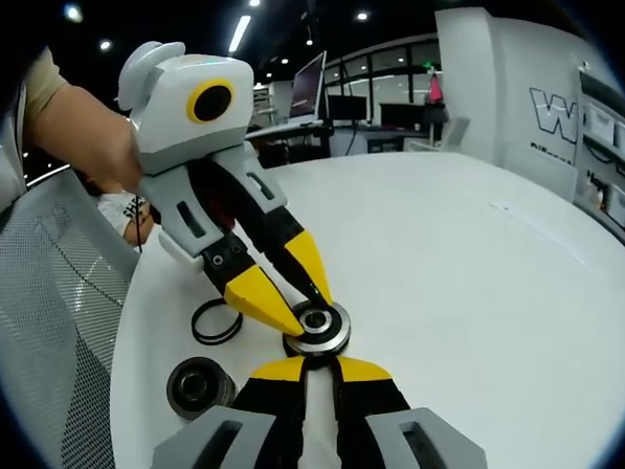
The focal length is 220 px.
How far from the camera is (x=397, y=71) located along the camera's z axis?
258.3 cm

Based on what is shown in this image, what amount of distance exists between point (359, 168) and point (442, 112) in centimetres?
190.5

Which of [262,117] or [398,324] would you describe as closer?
[398,324]

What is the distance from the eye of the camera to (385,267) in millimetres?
196

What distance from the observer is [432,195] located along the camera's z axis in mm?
358

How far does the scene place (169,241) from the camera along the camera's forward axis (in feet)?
0.336

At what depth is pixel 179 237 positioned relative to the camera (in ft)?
0.341

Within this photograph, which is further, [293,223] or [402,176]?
[402,176]

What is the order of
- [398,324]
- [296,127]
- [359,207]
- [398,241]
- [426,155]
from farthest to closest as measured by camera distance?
[426,155]
[296,127]
[359,207]
[398,241]
[398,324]

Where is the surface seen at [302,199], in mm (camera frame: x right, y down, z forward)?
(-17, -57, 360)

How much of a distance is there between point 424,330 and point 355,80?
440.1 centimetres

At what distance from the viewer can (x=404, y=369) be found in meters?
0.108

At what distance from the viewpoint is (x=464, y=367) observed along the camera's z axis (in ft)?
0.321

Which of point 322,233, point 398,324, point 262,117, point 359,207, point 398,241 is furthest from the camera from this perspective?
point 262,117

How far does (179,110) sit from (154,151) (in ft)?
0.084

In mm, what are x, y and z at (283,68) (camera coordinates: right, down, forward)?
(-628, -3393, 3562)

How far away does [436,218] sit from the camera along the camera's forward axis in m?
0.278

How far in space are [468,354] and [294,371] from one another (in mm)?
118

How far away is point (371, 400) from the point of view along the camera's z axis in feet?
0.206

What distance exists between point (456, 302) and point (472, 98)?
7.109ft

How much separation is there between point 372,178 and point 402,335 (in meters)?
0.376

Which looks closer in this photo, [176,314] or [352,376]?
[352,376]

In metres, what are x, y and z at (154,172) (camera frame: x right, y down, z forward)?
(-0.096, -0.039, 0.106)
